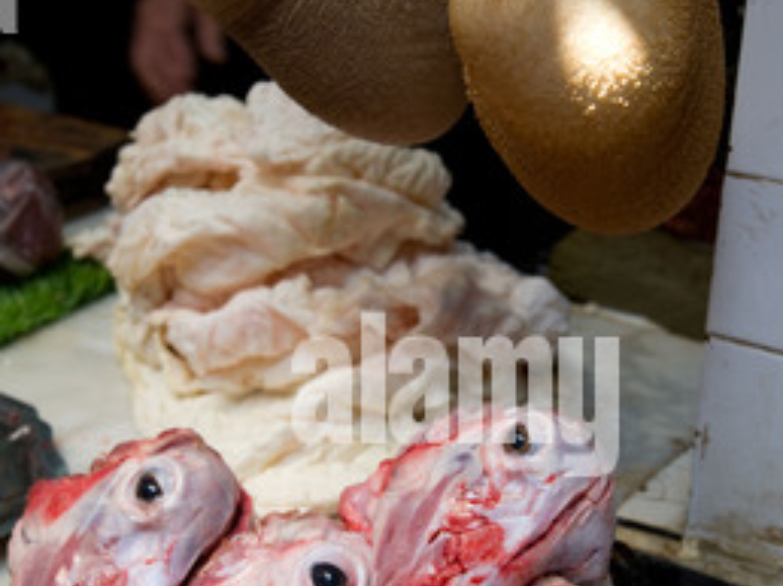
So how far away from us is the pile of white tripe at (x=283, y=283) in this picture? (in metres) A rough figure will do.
roughly 1.72 metres
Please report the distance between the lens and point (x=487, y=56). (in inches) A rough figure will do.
roughly 51 inches
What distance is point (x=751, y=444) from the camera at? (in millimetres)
roughly 1531 millimetres
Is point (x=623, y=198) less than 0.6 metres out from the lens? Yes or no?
no
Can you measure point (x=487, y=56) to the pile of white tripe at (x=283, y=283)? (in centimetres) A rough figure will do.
roughly 48 centimetres
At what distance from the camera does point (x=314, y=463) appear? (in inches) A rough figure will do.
roughly 65 inches
